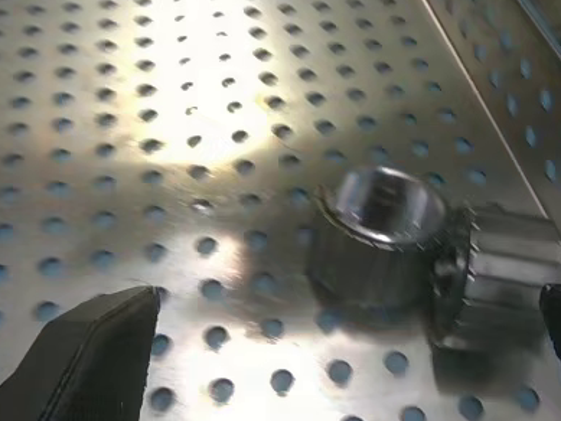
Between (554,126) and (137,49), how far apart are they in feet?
0.504

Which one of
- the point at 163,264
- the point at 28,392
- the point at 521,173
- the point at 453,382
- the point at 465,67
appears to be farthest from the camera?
the point at 465,67

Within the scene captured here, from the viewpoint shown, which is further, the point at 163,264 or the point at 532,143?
the point at 532,143

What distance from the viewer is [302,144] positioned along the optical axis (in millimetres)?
187

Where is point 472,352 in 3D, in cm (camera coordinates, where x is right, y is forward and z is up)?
(4.8, 13.9, -3.6)

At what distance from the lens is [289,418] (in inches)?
5.03

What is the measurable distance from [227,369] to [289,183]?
6.3 centimetres

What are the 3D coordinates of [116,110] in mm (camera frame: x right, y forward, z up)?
(-57, 202, 35)

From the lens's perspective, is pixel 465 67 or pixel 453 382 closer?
pixel 453 382

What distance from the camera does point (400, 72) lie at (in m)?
0.210

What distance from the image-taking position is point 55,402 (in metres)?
0.064

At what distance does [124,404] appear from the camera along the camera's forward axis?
83 millimetres

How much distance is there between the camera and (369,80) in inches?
8.15

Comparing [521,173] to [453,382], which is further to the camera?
[521,173]

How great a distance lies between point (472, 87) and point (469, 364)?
0.112m

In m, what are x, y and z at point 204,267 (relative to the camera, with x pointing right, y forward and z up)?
(-0.021, 0.156, -0.016)

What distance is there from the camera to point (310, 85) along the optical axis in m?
0.207

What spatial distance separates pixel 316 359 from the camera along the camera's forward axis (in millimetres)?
137

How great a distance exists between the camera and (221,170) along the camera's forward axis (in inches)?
7.10

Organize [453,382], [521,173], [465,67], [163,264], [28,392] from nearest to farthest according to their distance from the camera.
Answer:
[28,392] → [453,382] → [163,264] → [521,173] → [465,67]

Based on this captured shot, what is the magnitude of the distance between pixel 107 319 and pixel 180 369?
0.192 feet

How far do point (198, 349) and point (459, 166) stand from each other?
4.06 inches

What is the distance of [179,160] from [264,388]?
8.3 cm
